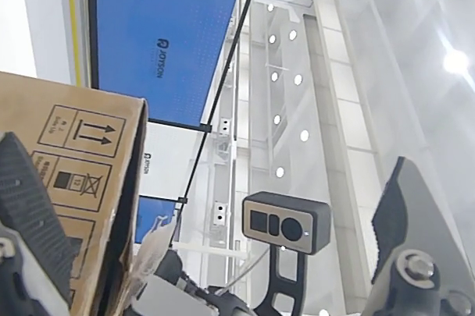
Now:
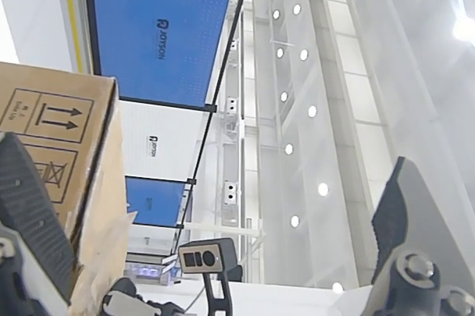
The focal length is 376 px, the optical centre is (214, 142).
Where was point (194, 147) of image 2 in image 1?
[187, 165]
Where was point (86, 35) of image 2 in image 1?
[86, 50]
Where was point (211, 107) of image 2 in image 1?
[206, 127]
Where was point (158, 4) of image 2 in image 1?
[159, 24]
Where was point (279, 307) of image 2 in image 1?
out of view
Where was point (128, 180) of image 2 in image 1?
hidden
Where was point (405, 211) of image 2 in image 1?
on the gripper
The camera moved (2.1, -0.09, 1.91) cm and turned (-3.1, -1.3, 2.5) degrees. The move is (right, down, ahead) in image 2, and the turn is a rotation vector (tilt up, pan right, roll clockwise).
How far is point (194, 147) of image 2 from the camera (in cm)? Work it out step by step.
In image 1: (187, 165)
Lens distortion: small
With the camera's turn undone = (187, 165) rotated by (3.1, 1.3, -2.5) degrees = (196, 146)
Disparity in x = 196 - 194 = 2 px, too small to triangulate
Estimated depth: about 379.5 cm
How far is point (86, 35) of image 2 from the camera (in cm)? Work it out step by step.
In image 1: (86, 50)
Lens distortion: small
With the camera's turn undone = (86, 50) rotated by (3.1, 1.3, -2.5) degrees = (89, 34)
Disparity in x = 89 - 86 = 3 px, too small to triangulate
Estimated depth: about 278.6 cm
